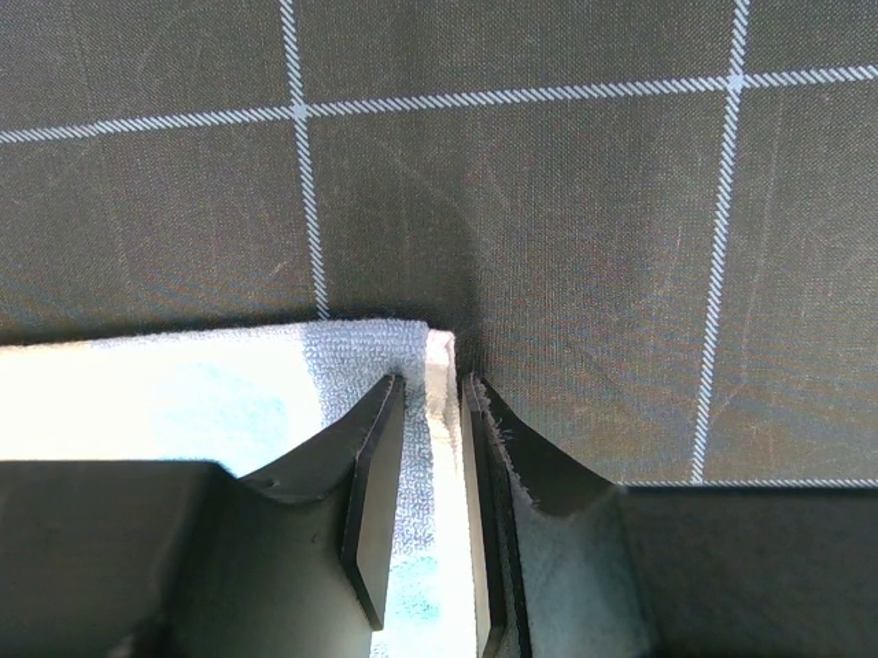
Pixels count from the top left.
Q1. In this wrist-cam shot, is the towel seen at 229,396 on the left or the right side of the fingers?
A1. left

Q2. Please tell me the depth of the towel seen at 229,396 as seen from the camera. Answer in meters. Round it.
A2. 0.16

